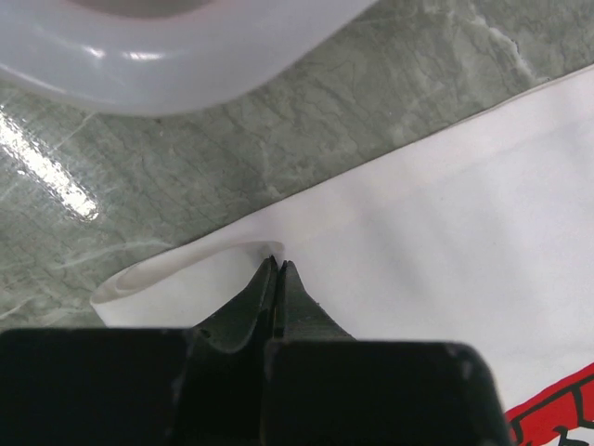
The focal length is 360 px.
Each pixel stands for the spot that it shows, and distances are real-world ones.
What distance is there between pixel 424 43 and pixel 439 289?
136 mm

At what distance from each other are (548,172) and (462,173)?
0.06 metres

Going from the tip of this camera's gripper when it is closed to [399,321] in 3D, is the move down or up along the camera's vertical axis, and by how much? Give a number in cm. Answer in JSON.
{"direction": "down", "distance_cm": 4.0}

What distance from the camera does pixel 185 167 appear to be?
6.31 inches

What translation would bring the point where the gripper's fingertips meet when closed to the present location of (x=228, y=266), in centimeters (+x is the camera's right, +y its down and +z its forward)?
(-2.7, 0.2, 3.1)

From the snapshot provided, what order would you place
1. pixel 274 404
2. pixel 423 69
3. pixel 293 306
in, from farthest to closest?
pixel 423 69, pixel 293 306, pixel 274 404

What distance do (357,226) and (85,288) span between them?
0.438 ft

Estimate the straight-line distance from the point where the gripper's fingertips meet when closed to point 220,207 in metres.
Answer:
0.04

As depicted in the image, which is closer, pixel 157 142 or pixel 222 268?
pixel 157 142

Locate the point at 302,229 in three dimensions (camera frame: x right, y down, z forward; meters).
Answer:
(0.003, 0.002, 0.183)

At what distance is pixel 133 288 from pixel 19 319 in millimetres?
49

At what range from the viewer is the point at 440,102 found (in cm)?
18.4

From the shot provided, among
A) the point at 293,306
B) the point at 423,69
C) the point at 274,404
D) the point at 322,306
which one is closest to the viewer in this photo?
the point at 274,404

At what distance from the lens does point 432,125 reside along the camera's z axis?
0.612 feet

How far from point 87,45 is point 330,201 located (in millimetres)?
140

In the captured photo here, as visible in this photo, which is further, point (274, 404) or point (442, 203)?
point (442, 203)

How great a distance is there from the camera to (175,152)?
0.517 ft

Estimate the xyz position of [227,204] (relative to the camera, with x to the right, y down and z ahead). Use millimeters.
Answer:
(-32, -10, 170)

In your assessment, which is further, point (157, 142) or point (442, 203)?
point (442, 203)

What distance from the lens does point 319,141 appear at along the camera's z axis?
0.17 metres

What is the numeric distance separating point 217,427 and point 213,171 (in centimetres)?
12.7

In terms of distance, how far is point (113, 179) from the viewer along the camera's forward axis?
15.4 cm

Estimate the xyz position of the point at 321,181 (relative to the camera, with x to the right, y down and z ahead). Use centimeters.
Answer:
(1.3, -2.1, 17.9)

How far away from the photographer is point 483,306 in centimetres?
23.1

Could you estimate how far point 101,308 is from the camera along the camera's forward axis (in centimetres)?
16.7

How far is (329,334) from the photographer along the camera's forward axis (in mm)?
78

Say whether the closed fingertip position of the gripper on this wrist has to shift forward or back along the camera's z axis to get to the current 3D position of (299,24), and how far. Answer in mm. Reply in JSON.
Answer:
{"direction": "back", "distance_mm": 89}
